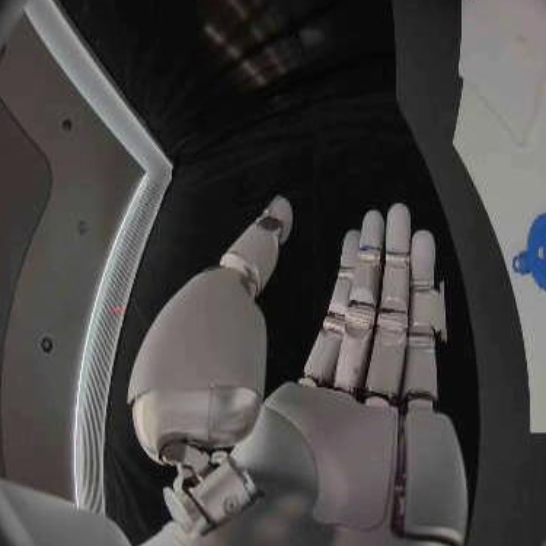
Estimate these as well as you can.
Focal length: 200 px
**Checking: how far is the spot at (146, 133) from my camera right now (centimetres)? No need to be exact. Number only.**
124

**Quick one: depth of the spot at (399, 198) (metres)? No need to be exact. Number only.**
0.64

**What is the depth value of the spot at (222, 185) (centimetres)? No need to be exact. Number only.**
111

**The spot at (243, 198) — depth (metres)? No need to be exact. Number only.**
0.99

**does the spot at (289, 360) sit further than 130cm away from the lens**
Nope.

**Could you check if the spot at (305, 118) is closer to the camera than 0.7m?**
Nope.

